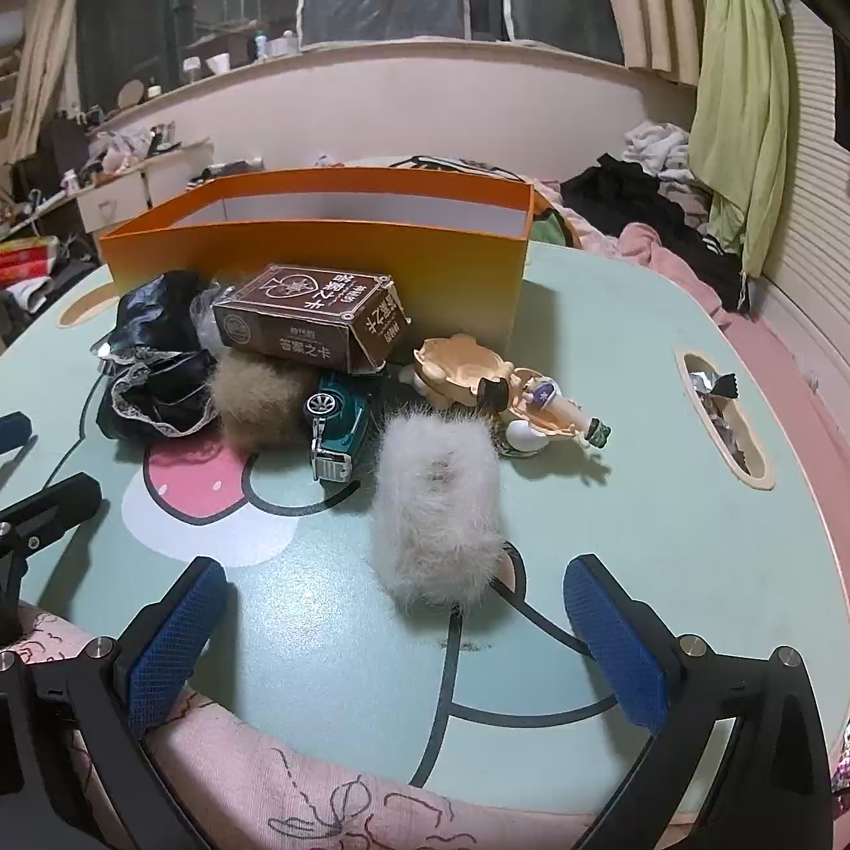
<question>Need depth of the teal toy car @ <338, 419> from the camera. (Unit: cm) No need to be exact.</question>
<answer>Roughly 12 cm.</answer>
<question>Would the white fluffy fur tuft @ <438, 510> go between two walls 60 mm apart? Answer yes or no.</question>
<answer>Yes.</answer>
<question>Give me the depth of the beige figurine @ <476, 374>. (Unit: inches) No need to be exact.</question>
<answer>Roughly 6 in.</answer>
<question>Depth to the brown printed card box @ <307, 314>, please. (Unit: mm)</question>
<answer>Roughly 124 mm.</answer>
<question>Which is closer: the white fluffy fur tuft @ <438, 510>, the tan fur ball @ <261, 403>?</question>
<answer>The white fluffy fur tuft.</answer>
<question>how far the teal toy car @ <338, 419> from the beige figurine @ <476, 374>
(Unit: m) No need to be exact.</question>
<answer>Roughly 0.05 m.</answer>
